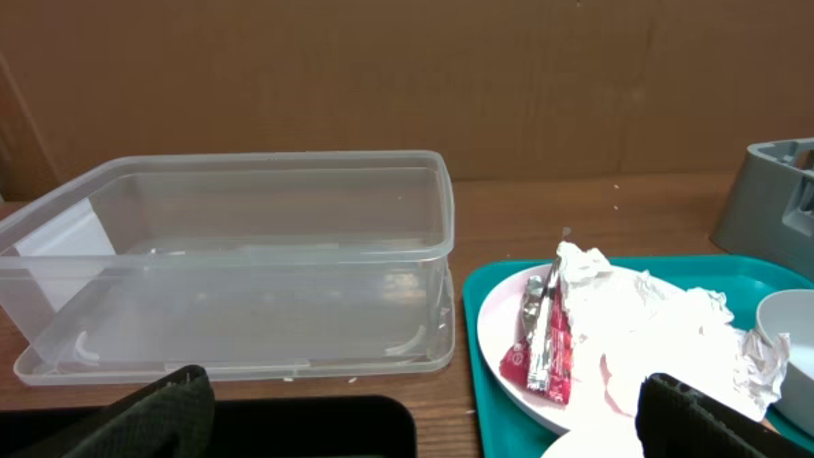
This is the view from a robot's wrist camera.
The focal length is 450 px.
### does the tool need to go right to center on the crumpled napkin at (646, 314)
yes

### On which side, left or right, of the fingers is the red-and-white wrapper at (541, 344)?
right

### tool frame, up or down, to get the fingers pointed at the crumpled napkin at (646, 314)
down

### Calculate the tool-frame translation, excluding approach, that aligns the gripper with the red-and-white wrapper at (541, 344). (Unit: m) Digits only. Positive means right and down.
(0.076, 0.124)

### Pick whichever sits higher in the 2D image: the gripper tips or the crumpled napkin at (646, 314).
the crumpled napkin at (646, 314)

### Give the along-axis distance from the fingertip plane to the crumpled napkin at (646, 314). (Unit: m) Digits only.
0.198

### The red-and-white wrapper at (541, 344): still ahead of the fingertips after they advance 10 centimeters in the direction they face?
yes

